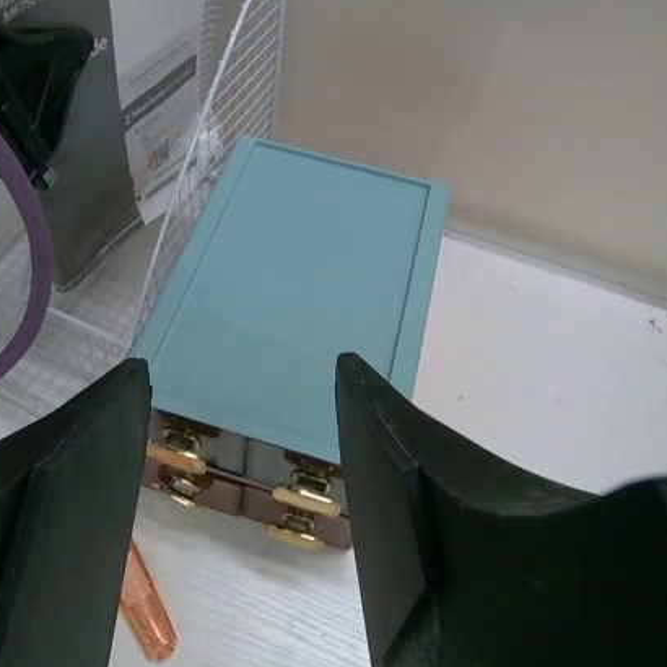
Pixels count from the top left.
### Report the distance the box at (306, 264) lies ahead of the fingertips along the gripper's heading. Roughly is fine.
20 centimetres

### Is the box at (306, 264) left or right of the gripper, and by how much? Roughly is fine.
right 3 centimetres

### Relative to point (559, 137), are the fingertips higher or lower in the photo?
lower

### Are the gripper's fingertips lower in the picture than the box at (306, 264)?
yes

